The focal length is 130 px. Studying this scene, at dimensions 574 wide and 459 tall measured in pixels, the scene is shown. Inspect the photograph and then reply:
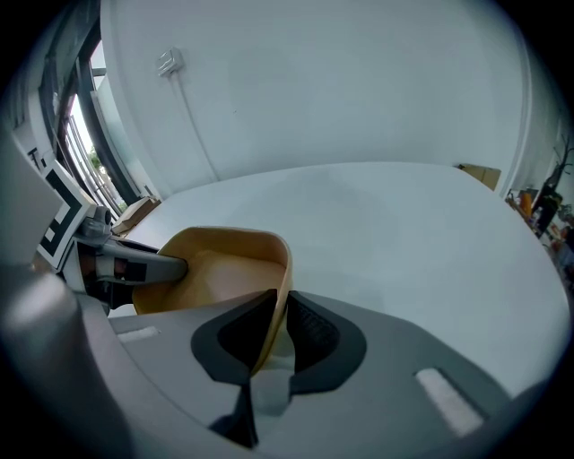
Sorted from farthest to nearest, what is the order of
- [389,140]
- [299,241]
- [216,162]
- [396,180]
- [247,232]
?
[216,162] > [389,140] > [396,180] > [299,241] > [247,232]

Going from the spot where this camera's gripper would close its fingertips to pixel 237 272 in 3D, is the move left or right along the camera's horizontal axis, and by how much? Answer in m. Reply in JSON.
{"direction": "left", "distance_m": 0.049}

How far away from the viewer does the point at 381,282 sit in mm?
113

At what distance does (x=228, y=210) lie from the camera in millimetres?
279

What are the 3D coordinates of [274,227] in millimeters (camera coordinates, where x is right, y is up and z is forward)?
(-17, 1, 206)

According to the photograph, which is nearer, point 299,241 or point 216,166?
point 299,241

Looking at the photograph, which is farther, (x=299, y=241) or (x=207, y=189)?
(x=207, y=189)

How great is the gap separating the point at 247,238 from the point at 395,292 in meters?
0.158

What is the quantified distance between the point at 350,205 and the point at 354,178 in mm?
99

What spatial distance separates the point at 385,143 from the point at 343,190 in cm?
32.7

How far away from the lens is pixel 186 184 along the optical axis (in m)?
0.513

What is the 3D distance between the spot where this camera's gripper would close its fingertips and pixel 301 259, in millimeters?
57

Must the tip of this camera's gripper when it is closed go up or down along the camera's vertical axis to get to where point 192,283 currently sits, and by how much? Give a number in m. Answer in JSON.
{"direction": "down", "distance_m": 0.020}

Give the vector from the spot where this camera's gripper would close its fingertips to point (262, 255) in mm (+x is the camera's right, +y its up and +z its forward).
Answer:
(-19, 22, 36)

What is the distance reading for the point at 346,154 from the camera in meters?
0.396

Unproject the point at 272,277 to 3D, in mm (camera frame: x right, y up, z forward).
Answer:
(-15, -52, 135)

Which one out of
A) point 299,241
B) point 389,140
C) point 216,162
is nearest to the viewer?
point 299,241

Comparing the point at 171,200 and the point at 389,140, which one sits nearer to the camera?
the point at 389,140

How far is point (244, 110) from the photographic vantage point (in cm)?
32.9

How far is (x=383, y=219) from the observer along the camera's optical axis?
163 millimetres

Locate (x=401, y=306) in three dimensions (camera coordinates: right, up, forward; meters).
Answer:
(0.105, -0.072, 0.091)

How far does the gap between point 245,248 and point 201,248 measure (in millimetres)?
71

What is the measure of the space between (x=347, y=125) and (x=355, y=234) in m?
0.378

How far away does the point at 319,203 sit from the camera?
0.222 metres

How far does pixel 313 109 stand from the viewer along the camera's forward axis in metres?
0.317

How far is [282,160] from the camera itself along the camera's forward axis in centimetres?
43.3

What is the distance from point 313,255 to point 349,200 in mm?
118
